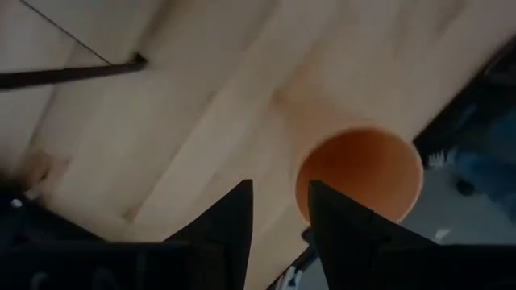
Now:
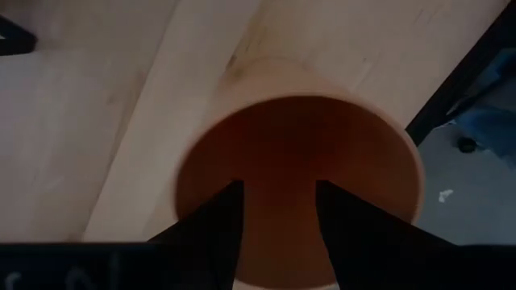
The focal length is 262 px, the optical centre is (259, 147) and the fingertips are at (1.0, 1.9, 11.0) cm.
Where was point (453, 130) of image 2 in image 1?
[453, 174]
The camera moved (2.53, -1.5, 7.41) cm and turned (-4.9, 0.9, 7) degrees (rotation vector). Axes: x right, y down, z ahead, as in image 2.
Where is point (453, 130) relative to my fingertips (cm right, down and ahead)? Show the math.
In image 1: (453, 174)
Lens distortion: small
Without the rotation = (453, 174) rotated by (4.9, -0.9, -7) degrees = (447, 128)
Disparity in x = 447 − 453 = -6 px, too small to triangulate
Depth ≈ 22.6 cm
Right of the camera ≈ 16.9 cm
Down from the camera ≈ -1.4 cm
Offset = (right, down, depth) − fingertips = (16.9, -1.4, 22.6) − (1.0, 1.9, 11.0) = (15.9, -3.3, 11.6) cm
Between the fingers? no
